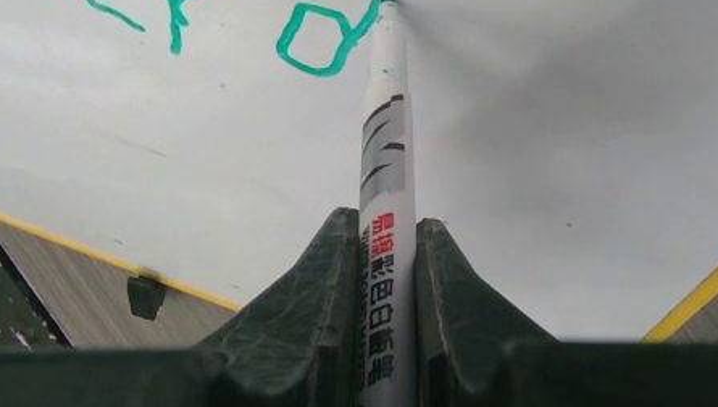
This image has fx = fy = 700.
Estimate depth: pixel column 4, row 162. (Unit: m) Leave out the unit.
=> 0.331
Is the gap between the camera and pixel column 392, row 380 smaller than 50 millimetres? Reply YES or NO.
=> NO
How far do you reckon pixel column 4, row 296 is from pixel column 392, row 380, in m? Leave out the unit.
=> 0.396
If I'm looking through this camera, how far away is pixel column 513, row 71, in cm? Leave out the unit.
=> 17.0
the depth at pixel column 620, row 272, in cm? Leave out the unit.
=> 21.8
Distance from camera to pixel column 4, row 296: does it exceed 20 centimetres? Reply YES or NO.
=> YES
